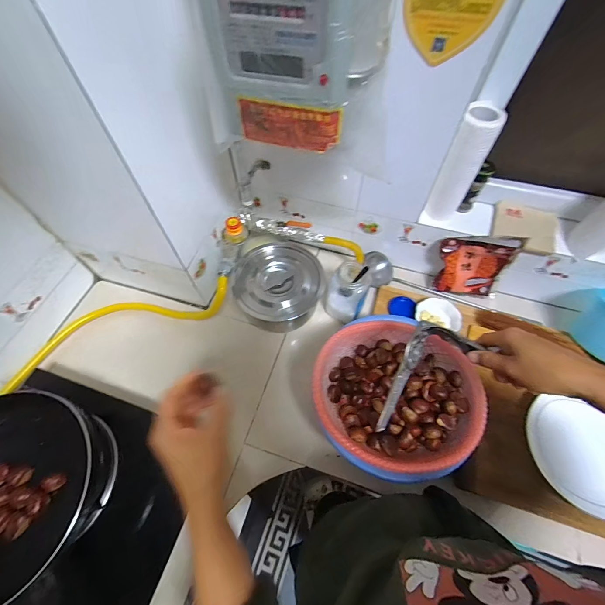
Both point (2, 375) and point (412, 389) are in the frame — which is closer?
point (412, 389)

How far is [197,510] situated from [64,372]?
562mm

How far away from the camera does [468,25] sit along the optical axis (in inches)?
14.65

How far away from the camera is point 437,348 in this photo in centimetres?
57.3

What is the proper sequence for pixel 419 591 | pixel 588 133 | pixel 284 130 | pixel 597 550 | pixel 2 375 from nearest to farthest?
pixel 419 591 < pixel 284 130 < pixel 597 550 < pixel 588 133 < pixel 2 375

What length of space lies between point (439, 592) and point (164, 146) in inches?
26.72

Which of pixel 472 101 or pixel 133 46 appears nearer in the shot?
pixel 133 46

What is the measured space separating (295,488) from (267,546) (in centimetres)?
20.9

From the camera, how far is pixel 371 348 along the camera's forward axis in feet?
1.935

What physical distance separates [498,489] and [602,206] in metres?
0.544

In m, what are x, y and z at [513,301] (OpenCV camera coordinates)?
(0.527, -0.003, 0.766)

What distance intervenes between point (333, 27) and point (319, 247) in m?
0.574

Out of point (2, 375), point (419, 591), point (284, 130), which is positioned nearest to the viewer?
point (419, 591)

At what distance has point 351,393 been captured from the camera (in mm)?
571

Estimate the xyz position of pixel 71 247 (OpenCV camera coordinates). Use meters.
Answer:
(-0.523, -0.124, 0.694)

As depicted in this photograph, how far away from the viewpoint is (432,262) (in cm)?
72.1

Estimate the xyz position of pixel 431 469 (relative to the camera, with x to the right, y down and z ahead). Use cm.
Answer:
(19.3, 24.9, 45.8)

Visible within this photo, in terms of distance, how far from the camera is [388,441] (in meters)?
0.498

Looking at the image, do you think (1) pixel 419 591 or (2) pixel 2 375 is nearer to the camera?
(1) pixel 419 591

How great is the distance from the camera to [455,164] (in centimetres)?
54.4

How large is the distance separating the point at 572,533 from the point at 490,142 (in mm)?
646

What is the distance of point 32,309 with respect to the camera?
0.659m

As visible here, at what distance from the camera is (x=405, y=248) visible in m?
0.902
